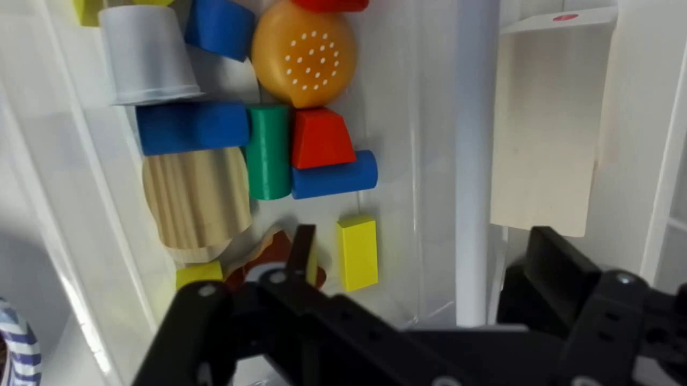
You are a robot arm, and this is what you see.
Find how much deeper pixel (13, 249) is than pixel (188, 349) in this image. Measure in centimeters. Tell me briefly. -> It's 16.0 centimeters farther away.
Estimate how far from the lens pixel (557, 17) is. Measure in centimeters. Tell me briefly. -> It's roughly 31.0 centimeters from the lens.
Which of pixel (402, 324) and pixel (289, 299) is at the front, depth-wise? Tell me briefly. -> Pixel (289, 299) is the nearer one.
